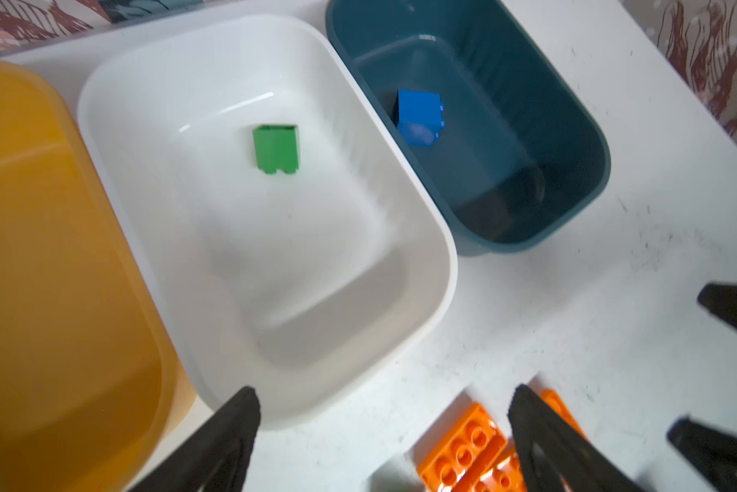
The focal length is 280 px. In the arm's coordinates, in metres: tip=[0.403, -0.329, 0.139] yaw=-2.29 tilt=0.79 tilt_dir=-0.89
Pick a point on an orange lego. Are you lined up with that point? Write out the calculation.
Orange lego: pixel (462, 456)
Spot straight below the gripper: (361, 376)
Offset right in the image ≈ 0.082 m
Offset up in the image ≈ -0.060 m
Image right, in the arm's axes = (cos(yaw), sin(yaw)) = (cos(-2.29), sin(-2.29)) = (-0.659, -0.752)
Image up, in the arm's axes = (-sin(yaw), cos(yaw)) = (0.752, -0.659)
Move = offset right · image right + offset up · image up = 0.082 · (-0.659, -0.752) + (-0.060) · (0.752, -0.659) = (-0.099, -0.022) m
Goal = tip + move = (0.403, -0.329) + (-0.099, -0.022) = (0.304, -0.351) m
Distance to move = √((-0.099)² + (-0.022)²) = 0.101 m
Lined up (within 0.02 m)? 0.101 ≥ 0.02, so no
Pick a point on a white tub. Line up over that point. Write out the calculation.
White tub: pixel (298, 272)
Spot straight below the gripper: (361, 376)
Offset right in the image ≈ -0.045 m
Offset up in the image ≈ 0.065 m
Image right, in the arm's axes = (cos(yaw), sin(yaw)) = (cos(-2.29), sin(-2.29)) = (-0.659, -0.752)
Image up, in the arm's axes = (-sin(yaw), cos(yaw)) = (0.752, -0.659)
Move = offset right · image right + offset up · image up = -0.045 · (-0.659, -0.752) + 0.065 · (0.752, -0.659) = (0.079, -0.009) m
Goal = tip + move = (0.403, -0.329) + (0.079, -0.009) = (0.482, -0.338) m
Distance to move = √(0.079² + (-0.009)²) = 0.080 m
Lined up before the move (within 0.02 m)? 0.080 ≥ 0.02, so no
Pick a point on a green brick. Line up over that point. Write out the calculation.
Green brick: pixel (274, 137)
Spot straight below the gripper: (361, 376)
Offset right in the image ≈ -0.068 m
Offset up in the image ≈ 0.157 m
Image right, in the arm's axes = (cos(yaw), sin(yaw)) = (cos(-2.29), sin(-2.29)) = (-0.659, -0.752)
Image up, in the arm's axes = (-sin(yaw), cos(yaw)) = (0.752, -0.659)
Move = offset right · image right + offset up · image up = -0.068 · (-0.659, -0.752) + 0.157 · (0.752, -0.659) = (0.163, -0.052) m
Goal = tip + move = (0.403, -0.329) + (0.163, -0.052) = (0.566, -0.381) m
Distance to move = √(0.163² + (-0.052)²) = 0.171 m
Lined up before the move (within 0.02 m)? 0.171 ≥ 0.02, so no
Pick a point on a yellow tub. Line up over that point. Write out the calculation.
Yellow tub: pixel (91, 386)
Spot straight below the gripper: (361, 376)
Offset right in the image ≈ -0.168 m
Offset up in the image ≈ -0.009 m
Image right, in the arm's axes = (cos(yaw), sin(yaw)) = (cos(-2.29), sin(-2.29)) = (-0.659, -0.752)
Image up, in the arm's axes = (-sin(yaw), cos(yaw)) = (0.752, -0.659)
Move = offset right · image right + offset up · image up = -0.168 · (-0.659, -0.752) + (-0.009) · (0.752, -0.659) = (0.104, 0.132) m
Goal = tip + move = (0.403, -0.329) + (0.104, 0.132) = (0.507, -0.197) m
Distance to move = √(0.104² + 0.132²) = 0.168 m
Lined up before the move (within 0.02 m)? 0.168 ≥ 0.02, so no
